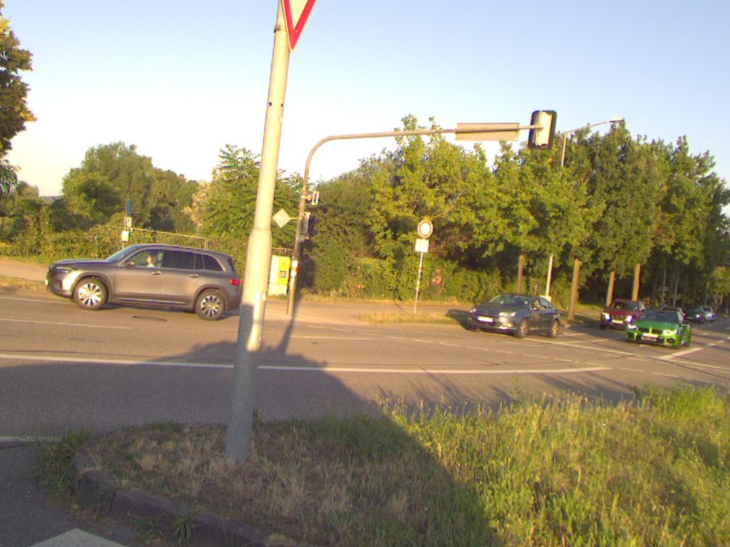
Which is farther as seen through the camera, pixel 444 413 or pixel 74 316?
pixel 74 316

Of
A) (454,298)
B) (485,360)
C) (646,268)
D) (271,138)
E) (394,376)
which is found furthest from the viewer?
(646,268)

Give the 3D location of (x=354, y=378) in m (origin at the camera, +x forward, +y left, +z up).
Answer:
(10.74, 0.17, -1.47)

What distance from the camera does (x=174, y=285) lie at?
16796mm

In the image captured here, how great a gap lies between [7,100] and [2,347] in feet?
47.0

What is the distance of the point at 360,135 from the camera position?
70.6 ft

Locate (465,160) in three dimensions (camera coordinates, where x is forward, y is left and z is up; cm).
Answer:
(3726, -493, 545)

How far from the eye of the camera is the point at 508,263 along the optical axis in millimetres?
48853

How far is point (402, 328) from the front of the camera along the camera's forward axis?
2388cm

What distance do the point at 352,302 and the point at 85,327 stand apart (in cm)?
1924

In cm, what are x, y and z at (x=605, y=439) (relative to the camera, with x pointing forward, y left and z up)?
(693, -214, -144)

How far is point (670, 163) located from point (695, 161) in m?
1.67

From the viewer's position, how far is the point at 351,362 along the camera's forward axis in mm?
12894

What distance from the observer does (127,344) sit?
11270mm

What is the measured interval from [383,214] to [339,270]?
330 cm

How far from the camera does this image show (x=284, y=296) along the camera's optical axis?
27138mm

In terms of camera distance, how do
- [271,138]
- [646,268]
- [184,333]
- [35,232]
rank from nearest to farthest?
1. [271,138]
2. [184,333]
3. [35,232]
4. [646,268]

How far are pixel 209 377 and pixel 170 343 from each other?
335 cm

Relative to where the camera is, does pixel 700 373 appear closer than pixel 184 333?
No

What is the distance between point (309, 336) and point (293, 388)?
7.88 metres

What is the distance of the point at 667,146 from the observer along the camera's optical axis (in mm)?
59029

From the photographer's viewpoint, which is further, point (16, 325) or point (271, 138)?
point (16, 325)

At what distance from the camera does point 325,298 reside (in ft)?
100
